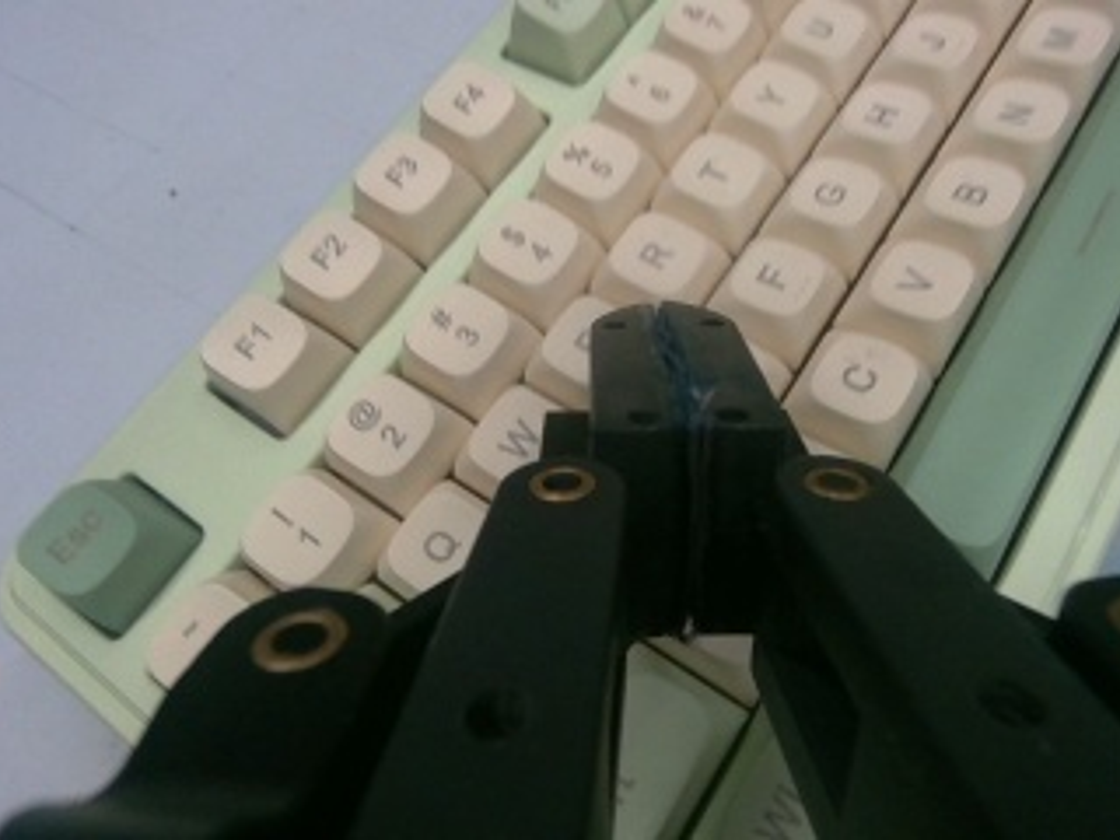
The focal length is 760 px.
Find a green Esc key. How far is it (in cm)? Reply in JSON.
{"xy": [106, 540], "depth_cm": 11.0}
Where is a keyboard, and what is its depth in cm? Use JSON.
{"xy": [939, 183], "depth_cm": 12.1}
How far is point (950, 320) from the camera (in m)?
0.111
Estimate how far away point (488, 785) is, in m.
0.047
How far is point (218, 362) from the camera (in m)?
0.119
